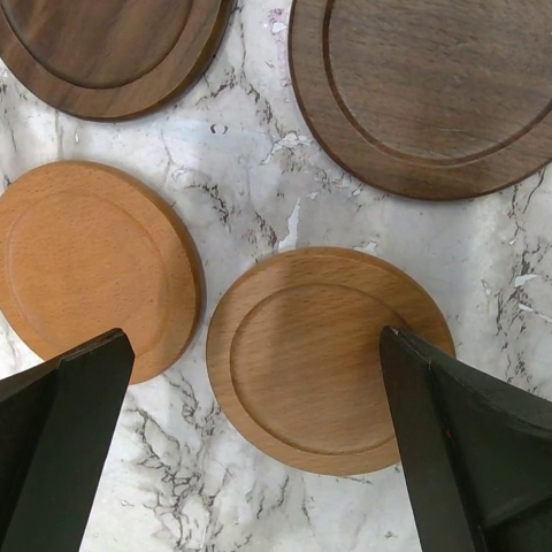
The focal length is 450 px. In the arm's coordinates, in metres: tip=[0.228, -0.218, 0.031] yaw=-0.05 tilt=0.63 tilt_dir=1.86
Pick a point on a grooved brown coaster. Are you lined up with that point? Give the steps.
Grooved brown coaster: pixel (437, 98)
Spot straight below the gripper: (263, 326)
Offset right in the image: about 0.052 m
Offset up in the image: about 0.074 m
Image right, in the arm's axes = (cos(yaw), sin(yaw)) = (cos(-0.05), sin(-0.05)) = (0.999, -0.050)
Image up, in the arm's axes = (-sin(yaw), cos(yaw)) = (0.050, 0.999)
Move = offset right * image right + offset up * image up = 0.052 * (0.999, -0.050) + 0.074 * (0.050, 0.999) = (0.056, 0.071) m
New position = tip + move = (0.228, -0.218) + (0.056, 0.071) = (0.284, -0.147) m
Distance to move = sqrt(0.056^2 + 0.071^2) = 0.090 m
Lined up (within 0.02 m)? 0.090 >= 0.02, so no
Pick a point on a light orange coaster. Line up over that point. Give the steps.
Light orange coaster: pixel (92, 255)
Spot straight below the gripper: (263, 326)
Offset right in the image: about -0.065 m
Offset up in the image: about 0.022 m
Image right, in the arm's axes = (cos(yaw), sin(yaw)) = (cos(-0.05), sin(-0.05)) = (0.999, -0.050)
Image up, in the arm's axes = (-sin(yaw), cos(yaw)) = (0.050, 0.999)
Move = offset right * image right + offset up * image up = -0.065 * (0.999, -0.050) + 0.022 * (0.050, 0.999) = (-0.064, 0.025) m
New position = tip + move = (0.228, -0.218) + (-0.064, 0.025) = (0.164, -0.193) m
Distance to move = sqrt((-0.064)^2 + 0.025^2) = 0.069 m
Lined up before the move (within 0.02 m)? 0.069 >= 0.02, so no
